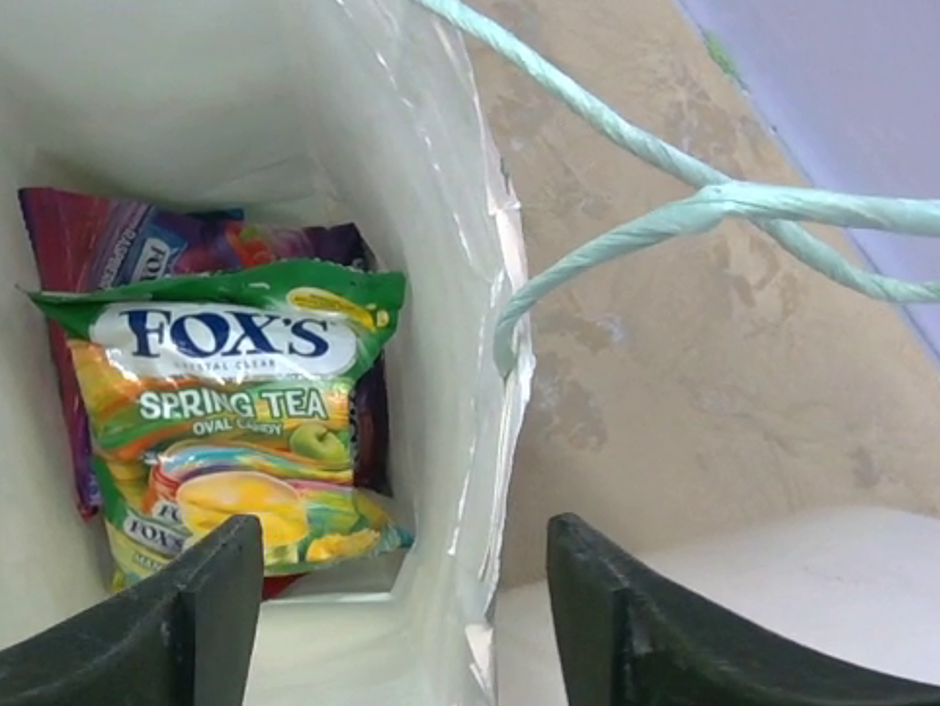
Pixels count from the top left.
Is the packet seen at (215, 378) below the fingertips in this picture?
no
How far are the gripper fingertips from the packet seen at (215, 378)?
15.1 cm
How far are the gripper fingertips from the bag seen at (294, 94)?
19.9 cm
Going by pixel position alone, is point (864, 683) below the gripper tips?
yes
